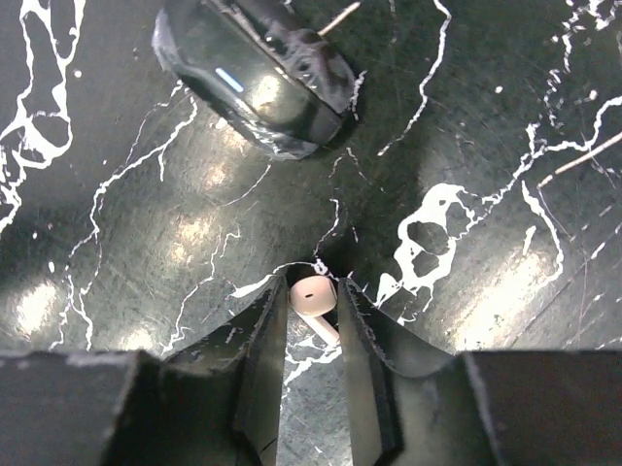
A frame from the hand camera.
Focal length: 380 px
Q: How far does the spot at pixel <78, 19> lie from the point of view of this shot? Report lengths in cm.
A: About 13.9cm.
Q: So how far away from us is the spot at pixel <127, 265> in this picture? Report lengths in cm.
A: It's about 16.2cm away.
Q: what depth is the spot at pixel <145, 268> at
Report lengths in cm.
A: That's 16.2cm.
Q: Need depth of the spot at pixel <506, 98> from the camera. Report lengths in cm.
A: About 12.8cm.
Q: The spot at pixel <241, 445> — depth? Report lengths in cm.
A: The camera is 6.6cm from the spot at pixel <241, 445>.
